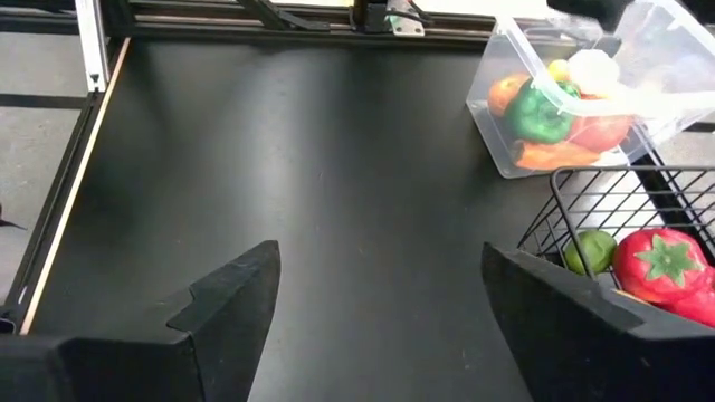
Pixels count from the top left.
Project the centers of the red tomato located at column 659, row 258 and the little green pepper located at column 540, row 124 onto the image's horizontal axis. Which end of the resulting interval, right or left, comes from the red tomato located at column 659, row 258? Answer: right
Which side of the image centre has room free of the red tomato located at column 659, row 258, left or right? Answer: left
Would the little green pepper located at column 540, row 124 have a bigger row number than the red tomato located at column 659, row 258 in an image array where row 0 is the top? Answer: no
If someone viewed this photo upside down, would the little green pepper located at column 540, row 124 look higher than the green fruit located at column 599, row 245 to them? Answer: no
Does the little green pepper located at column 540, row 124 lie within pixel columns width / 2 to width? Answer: yes
